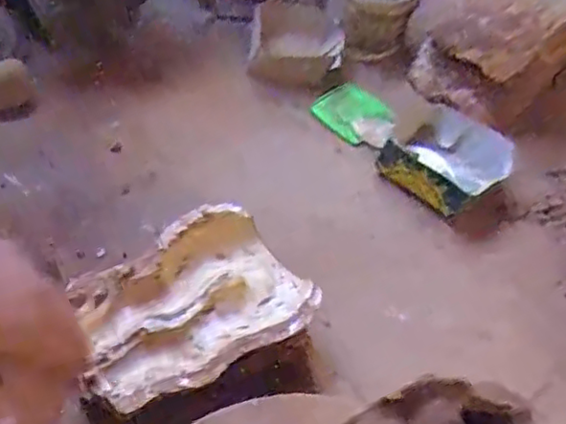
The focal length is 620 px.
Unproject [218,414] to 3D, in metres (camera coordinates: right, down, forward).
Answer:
(-0.062, 0.196, 0.581)

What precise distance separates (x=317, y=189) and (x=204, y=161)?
0.225 m

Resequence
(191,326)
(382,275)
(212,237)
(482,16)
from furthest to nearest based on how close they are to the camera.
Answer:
(482,16) → (382,275) → (212,237) → (191,326)

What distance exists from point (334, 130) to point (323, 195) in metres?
0.155

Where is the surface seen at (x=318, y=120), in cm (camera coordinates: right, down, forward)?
(6.0, -17.9, 135.4)

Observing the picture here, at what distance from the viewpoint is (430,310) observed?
1.159m

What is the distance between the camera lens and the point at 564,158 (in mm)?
1360

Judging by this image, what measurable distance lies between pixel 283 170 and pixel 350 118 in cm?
18.1

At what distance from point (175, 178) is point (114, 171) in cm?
11.7

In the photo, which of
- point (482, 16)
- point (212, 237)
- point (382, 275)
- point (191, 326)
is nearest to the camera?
point (191, 326)

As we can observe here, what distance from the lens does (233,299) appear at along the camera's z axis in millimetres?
886

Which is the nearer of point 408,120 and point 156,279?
point 156,279

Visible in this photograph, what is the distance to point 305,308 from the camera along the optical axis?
889 mm

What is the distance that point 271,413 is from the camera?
0.592 m

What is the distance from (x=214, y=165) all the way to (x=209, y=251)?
1.229 feet

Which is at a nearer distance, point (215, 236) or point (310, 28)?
point (215, 236)

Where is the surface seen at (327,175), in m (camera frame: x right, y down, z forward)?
(0.074, -0.063, 1.257)

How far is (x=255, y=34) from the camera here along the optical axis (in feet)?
4.602

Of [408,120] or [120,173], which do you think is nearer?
[120,173]

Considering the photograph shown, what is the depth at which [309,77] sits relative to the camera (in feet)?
4.542

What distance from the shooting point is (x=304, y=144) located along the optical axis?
130.4 cm

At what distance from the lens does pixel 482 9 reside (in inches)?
51.43

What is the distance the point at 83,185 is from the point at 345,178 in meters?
0.493
